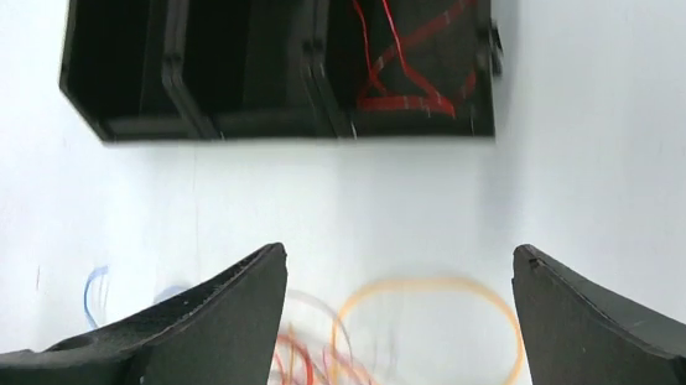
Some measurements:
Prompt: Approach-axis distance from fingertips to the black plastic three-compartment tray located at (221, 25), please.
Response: Estimated 286 millimetres.

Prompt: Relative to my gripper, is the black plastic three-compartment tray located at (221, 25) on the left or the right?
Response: I'd say left.

